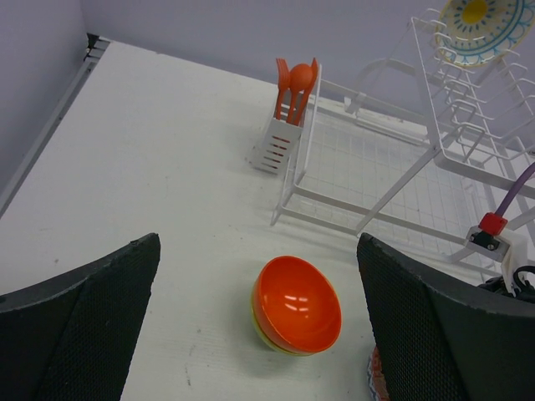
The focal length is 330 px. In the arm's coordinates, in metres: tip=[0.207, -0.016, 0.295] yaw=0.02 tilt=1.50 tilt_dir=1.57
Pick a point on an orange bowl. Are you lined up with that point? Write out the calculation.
Orange bowl: at (296, 305)
Where the gripper would land, going straight down: (197, 373)
Offset right in the image ≈ 0.106 m
Offset up in the image ≈ 0.073 m
Image right, in the arm's axes = (cos(yaw), sin(yaw)) = (cos(0.02), sin(0.02)) = (1.000, 0.020)
Image up, in the arm's axes = (-sin(yaw), cos(yaw)) = (-0.020, 1.000)
Move = offset right × image right + offset up × image up = 0.106 × (1.000, 0.020) + 0.073 × (-0.020, 1.000) = (0.105, 0.075) m
Goal = tip + move = (0.207, -0.016) + (0.105, 0.075) = (0.312, 0.059) m
Distance to move = √(0.105² + 0.075²) = 0.129 m
Lined up (within 0.02 m)? 0.129 ≥ 0.02, so no
